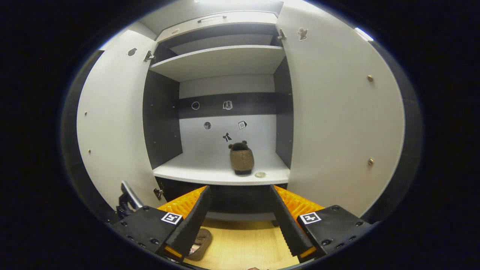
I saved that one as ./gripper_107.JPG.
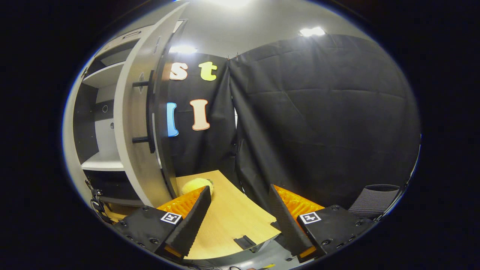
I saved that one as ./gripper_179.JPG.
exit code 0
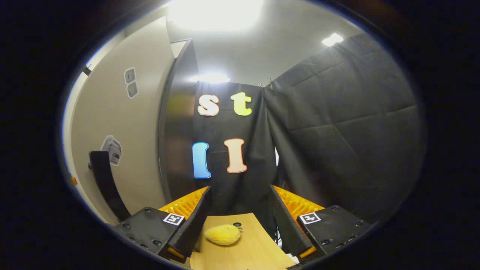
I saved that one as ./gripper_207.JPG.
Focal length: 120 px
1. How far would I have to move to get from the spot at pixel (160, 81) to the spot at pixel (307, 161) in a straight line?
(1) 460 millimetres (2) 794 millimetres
2
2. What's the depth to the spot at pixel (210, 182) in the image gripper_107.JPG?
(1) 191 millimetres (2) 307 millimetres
2
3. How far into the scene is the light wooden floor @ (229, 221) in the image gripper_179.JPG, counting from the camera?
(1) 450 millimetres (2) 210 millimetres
1
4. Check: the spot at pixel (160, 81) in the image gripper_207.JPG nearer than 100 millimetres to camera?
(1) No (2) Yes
1
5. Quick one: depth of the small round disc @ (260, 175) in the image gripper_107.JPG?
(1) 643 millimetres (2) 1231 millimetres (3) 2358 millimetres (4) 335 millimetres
4
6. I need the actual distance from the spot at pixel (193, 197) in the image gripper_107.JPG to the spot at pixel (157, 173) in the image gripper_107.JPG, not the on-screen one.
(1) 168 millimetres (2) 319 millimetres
2
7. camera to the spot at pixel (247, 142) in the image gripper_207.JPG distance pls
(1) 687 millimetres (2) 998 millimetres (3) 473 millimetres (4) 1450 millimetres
2
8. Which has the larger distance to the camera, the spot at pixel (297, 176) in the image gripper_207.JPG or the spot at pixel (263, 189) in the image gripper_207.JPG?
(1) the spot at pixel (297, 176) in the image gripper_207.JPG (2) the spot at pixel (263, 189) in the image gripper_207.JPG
2
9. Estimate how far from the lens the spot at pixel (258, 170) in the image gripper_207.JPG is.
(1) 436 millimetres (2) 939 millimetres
2
